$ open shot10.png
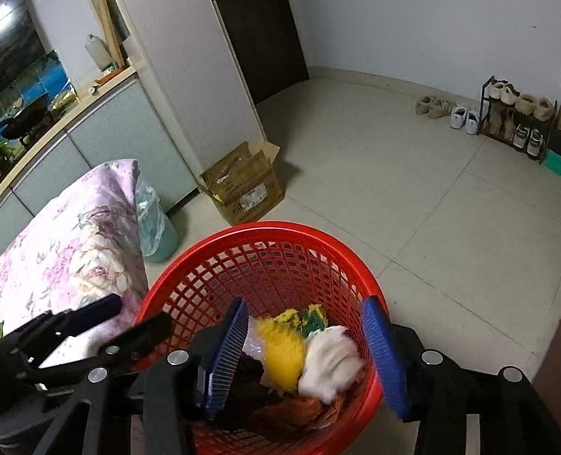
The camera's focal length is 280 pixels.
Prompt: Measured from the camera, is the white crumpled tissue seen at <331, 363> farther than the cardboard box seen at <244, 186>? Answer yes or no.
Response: no

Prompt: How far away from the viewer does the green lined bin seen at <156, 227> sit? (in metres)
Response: Roughly 1.13 m.

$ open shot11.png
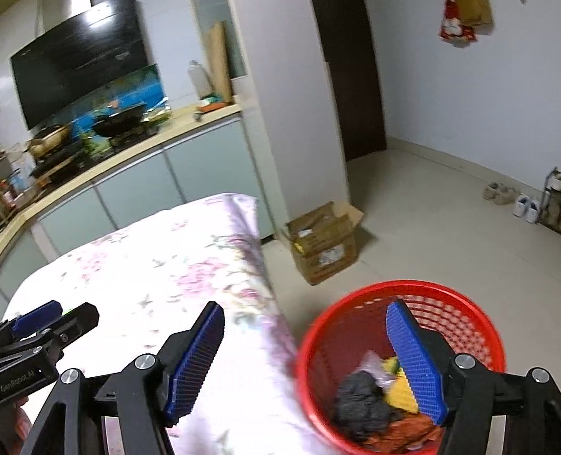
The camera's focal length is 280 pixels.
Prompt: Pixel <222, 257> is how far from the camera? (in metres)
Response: Pixel <222, 257> sits about 0.40 m away.

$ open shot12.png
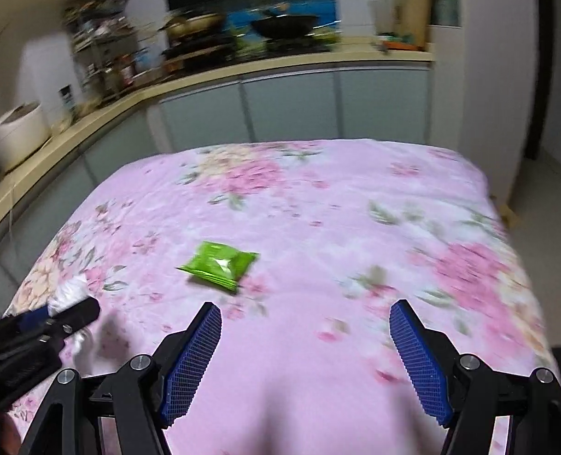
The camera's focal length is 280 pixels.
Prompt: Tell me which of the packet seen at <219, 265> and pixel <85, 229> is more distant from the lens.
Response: Pixel <85, 229> is further.

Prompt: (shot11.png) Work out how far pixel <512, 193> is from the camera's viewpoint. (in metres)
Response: Close to 1.28 m.

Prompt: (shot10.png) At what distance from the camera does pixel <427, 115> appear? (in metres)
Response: That's 1.41 m.

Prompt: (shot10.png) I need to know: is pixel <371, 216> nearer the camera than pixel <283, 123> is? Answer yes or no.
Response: yes

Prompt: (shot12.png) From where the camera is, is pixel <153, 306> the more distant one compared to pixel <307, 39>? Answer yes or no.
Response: no

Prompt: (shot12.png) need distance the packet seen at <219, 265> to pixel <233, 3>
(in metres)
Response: It comes to 1.57 m.

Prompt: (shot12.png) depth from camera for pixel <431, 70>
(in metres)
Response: Its depth is about 0.87 m.

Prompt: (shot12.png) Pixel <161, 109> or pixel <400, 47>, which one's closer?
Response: The closer one is pixel <400, 47>.

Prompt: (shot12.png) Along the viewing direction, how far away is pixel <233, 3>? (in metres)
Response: About 1.17 m.

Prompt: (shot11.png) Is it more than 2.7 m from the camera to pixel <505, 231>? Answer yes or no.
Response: no

